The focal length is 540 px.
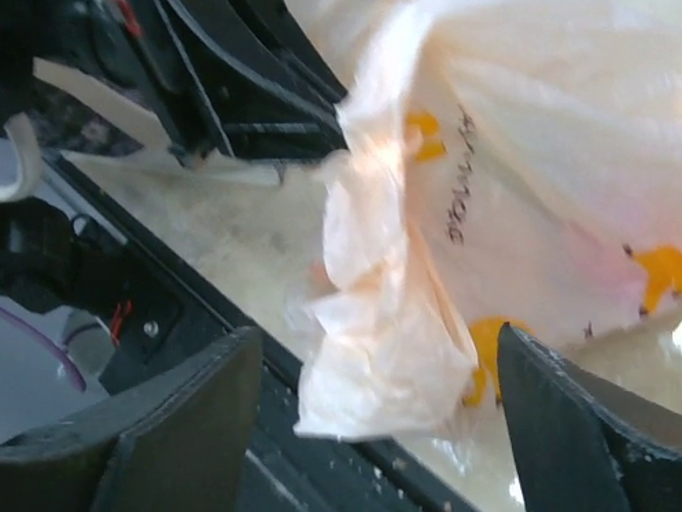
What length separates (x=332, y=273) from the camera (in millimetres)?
236

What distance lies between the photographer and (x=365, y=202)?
0.702 ft

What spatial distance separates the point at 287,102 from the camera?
0.240m

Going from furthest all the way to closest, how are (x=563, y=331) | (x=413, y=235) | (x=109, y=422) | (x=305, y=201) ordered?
(x=305, y=201), (x=563, y=331), (x=413, y=235), (x=109, y=422)

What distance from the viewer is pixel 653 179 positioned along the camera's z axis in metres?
0.243

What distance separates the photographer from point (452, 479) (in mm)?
369

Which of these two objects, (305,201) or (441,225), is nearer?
(441,225)

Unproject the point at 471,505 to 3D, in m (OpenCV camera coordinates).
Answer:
(0.089, 0.170, 0.357)

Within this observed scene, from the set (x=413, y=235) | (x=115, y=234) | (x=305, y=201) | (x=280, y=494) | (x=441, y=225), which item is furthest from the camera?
(x=115, y=234)

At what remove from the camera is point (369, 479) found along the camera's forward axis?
0.395 meters

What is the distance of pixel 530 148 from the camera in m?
0.229

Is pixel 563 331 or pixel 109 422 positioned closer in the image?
pixel 109 422

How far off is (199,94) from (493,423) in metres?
0.280

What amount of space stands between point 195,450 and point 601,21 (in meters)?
0.230

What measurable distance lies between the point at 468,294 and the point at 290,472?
0.842ft

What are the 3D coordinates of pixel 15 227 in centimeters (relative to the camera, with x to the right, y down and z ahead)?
(-26.9, -2.4, 46.6)

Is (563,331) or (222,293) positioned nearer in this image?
(563,331)

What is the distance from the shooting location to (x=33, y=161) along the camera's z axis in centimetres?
42.3

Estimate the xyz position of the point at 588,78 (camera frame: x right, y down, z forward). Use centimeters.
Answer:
(10.7, -7.7, 22.6)

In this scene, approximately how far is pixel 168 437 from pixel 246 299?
428 millimetres

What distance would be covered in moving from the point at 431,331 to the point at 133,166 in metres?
0.532

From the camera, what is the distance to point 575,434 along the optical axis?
8.2 cm
